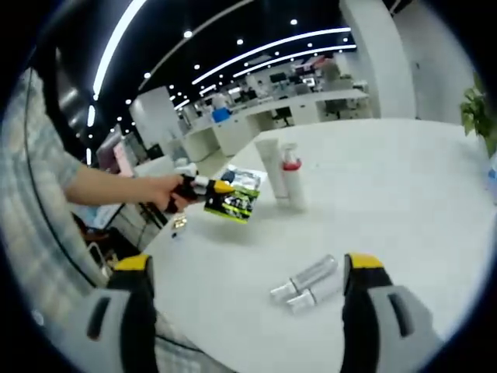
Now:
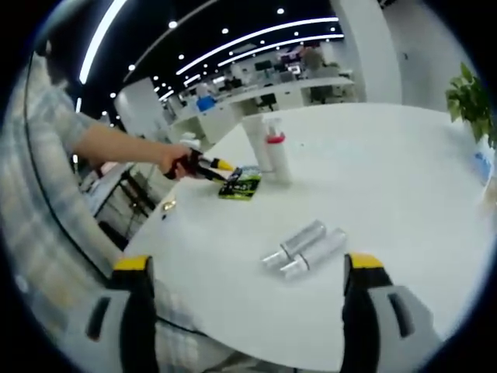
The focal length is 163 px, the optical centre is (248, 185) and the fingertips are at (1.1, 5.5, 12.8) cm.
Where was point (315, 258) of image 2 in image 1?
[323, 293]
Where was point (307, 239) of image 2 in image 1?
[317, 274]
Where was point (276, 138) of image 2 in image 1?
[292, 165]
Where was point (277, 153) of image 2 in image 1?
[292, 180]
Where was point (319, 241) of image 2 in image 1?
[329, 276]
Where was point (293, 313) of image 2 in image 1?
[296, 345]
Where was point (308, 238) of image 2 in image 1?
[318, 273]
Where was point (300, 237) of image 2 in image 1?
[311, 271]
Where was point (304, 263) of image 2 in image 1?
[312, 297]
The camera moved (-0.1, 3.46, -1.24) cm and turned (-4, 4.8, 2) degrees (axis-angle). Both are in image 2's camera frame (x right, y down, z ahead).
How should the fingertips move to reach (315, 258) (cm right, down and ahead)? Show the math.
Same point in image 1: (323, 293)
Lens distortion: too large to triangulate
Depth ≈ 21.4 cm
Right of the camera ≈ 10.0 cm
Down from the camera ≈ 11.1 cm
From the fingertips = (right, down, depth) − fingertips = (10.0, 11.1, 21.4) − (1.1, 5.5, 12.8) = (8.9, 5.6, 8.6) cm
Between the fingers? no
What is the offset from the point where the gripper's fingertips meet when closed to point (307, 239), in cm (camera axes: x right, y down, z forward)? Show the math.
Same point in image 1: (317, 274)
Lens distortion: too large to triangulate
Depth ≈ 23.9 cm
Right of the camera ≈ 9.5 cm
Down from the camera ≈ 8.7 cm
From the fingertips = (right, down, depth) − fingertips = (9.5, 8.7, 23.9) − (1.1, 5.5, 12.8) = (8.4, 3.2, 11.1) cm
Between the fingers? no
